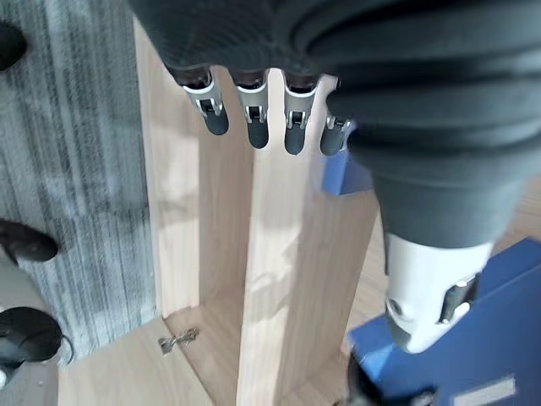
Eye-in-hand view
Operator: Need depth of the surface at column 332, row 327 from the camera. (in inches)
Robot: The camera sees the surface at column 332, row 327 at a depth of 25.0 in.
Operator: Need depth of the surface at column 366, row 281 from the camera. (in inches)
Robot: The camera sees the surface at column 366, row 281 at a depth of 24.0 in.
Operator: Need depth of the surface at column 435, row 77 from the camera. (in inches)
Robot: The camera sees the surface at column 435, row 77 at a depth of 1.8 in.
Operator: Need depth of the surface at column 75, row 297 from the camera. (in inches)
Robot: The camera sees the surface at column 75, row 297 at a depth of 25.7 in.
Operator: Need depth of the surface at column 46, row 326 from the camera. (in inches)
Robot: The camera sees the surface at column 46, row 326 at a depth of 14.0 in.
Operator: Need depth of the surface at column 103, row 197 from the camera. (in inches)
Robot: The camera sees the surface at column 103, row 197 at a depth of 24.4 in.
